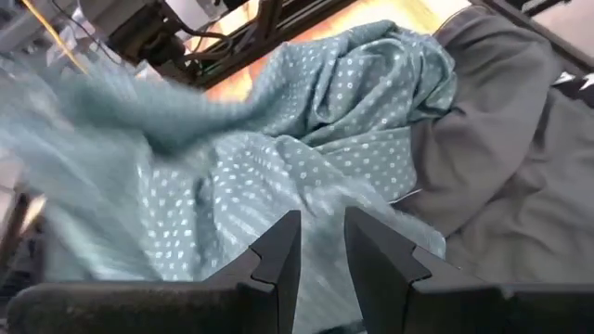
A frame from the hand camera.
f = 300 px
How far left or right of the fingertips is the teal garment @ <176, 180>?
0.087 meters left.

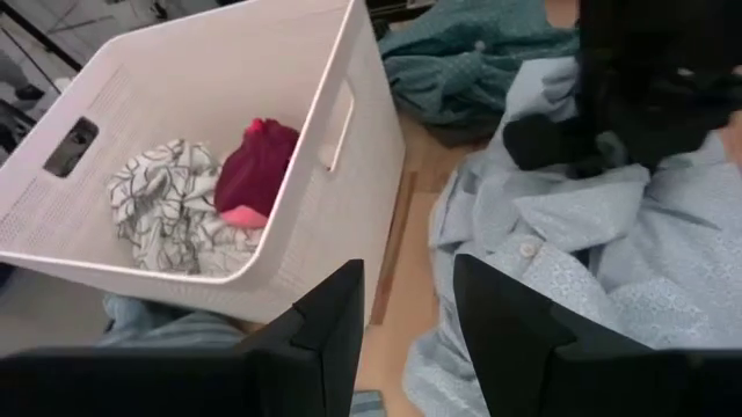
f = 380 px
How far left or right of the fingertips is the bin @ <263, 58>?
0.137 meters left.

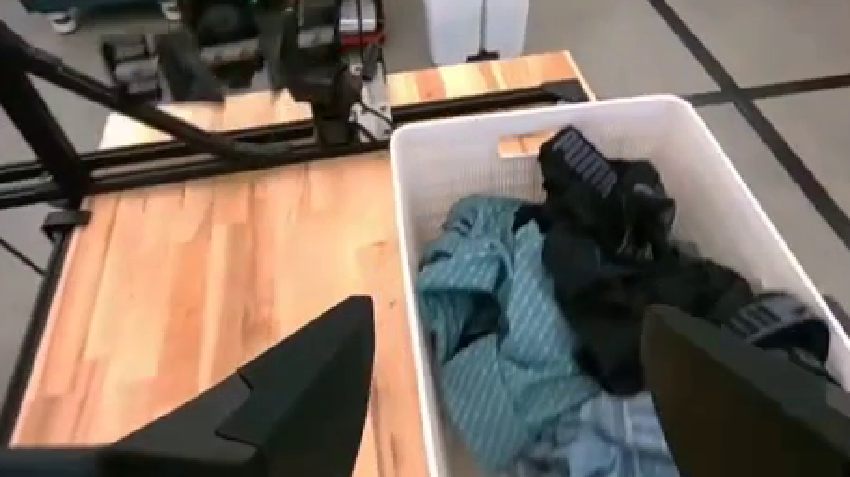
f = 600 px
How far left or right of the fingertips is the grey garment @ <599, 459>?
0.092 meters right.

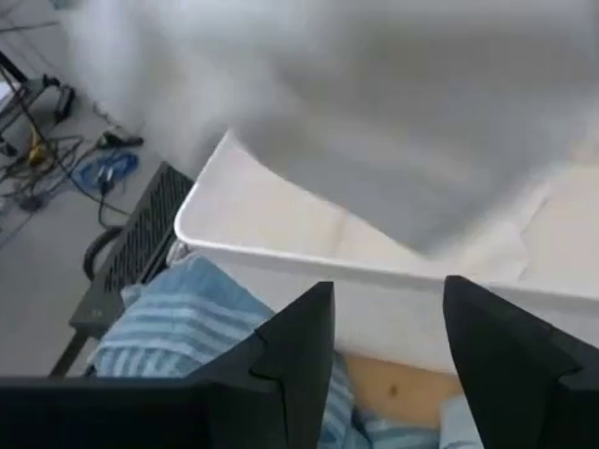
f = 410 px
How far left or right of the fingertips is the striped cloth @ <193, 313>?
0.143 meters left.

